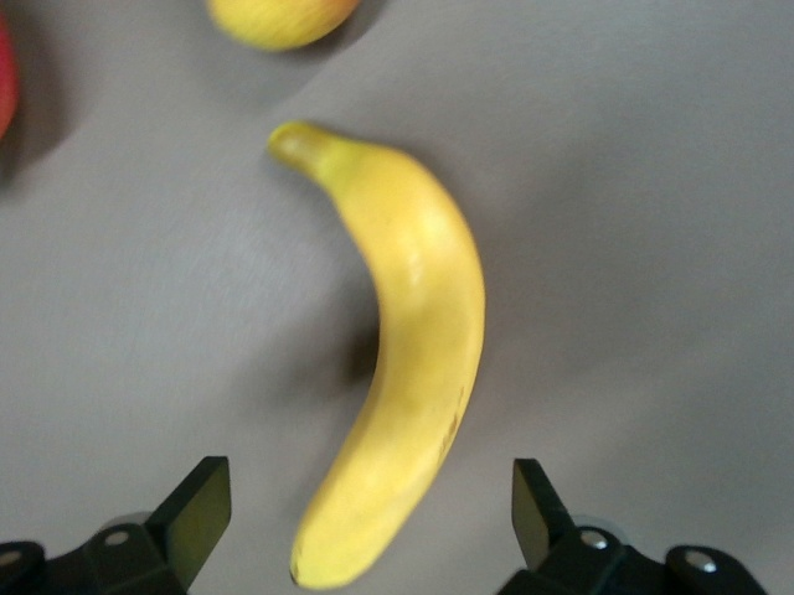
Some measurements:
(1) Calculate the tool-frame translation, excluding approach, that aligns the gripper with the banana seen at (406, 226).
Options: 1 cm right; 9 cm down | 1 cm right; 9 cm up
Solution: 1 cm right; 9 cm up
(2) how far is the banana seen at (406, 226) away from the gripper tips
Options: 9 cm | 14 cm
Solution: 9 cm
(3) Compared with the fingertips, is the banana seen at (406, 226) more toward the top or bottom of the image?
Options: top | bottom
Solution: top
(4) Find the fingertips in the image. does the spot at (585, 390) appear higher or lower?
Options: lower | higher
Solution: higher
